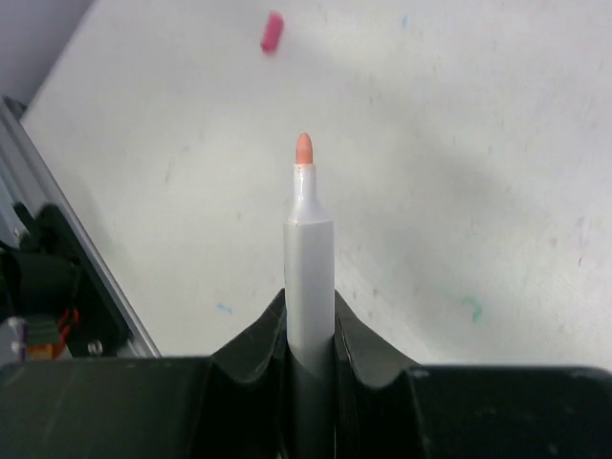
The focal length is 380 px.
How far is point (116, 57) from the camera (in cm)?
42.1
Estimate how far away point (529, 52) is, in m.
0.244
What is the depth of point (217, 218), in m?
0.336
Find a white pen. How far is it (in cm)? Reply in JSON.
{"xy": [309, 225], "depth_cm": 8.9}
